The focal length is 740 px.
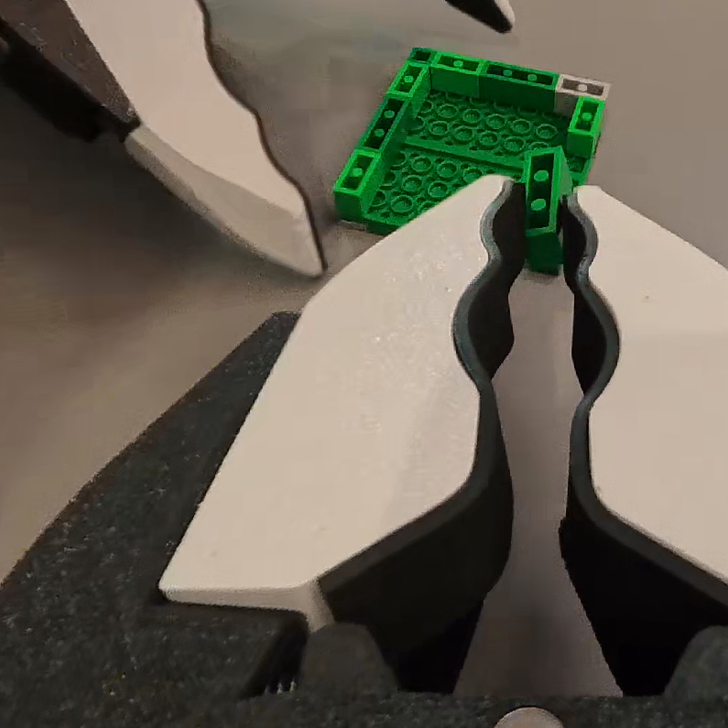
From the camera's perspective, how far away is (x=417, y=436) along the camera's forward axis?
8.0 centimetres

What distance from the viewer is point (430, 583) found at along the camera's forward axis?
7.3 cm

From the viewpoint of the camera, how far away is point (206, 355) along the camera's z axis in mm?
204

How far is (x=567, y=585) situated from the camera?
0.160 metres

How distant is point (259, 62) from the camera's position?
258 millimetres

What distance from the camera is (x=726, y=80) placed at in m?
0.222

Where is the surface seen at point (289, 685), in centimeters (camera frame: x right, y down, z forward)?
(-0.5, 2.5, 6.9)

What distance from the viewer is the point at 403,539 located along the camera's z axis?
0.071 m

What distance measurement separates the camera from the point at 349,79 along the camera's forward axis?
0.813 ft

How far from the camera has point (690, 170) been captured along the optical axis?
0.206 m
